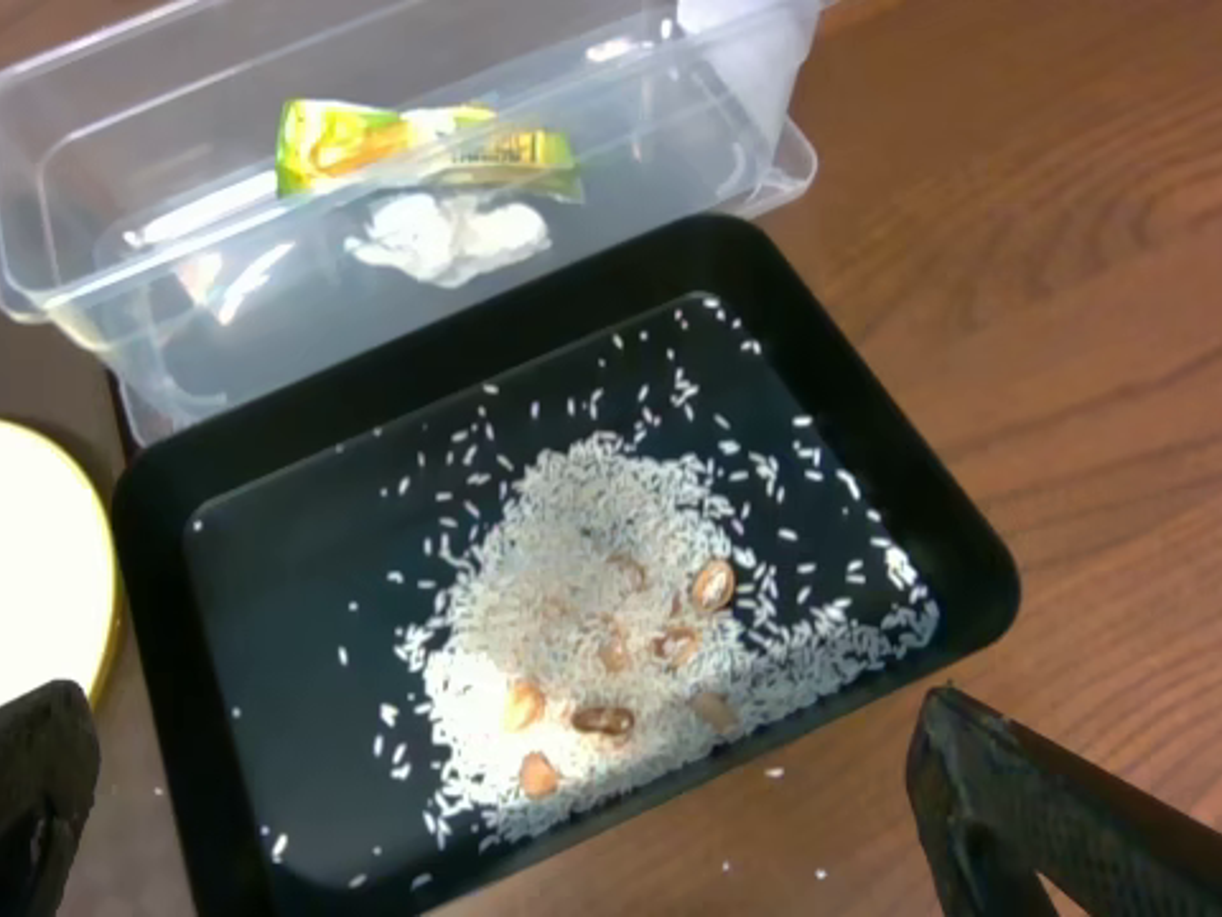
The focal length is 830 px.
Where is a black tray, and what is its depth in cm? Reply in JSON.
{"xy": [263, 533], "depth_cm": 32.7}
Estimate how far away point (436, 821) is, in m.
0.27
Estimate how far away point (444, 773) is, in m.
0.28
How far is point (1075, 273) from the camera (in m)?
0.33
